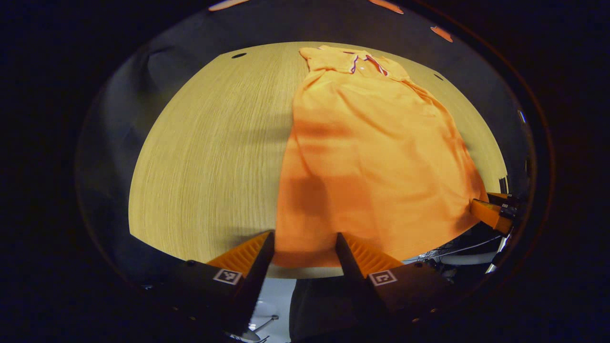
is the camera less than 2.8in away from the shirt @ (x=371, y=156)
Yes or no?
no

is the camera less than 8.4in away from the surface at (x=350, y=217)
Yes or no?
yes

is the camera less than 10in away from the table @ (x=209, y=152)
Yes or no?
yes

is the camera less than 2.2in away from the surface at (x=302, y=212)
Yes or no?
no

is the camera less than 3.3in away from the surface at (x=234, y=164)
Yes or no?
no

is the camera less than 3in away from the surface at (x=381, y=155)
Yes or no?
no

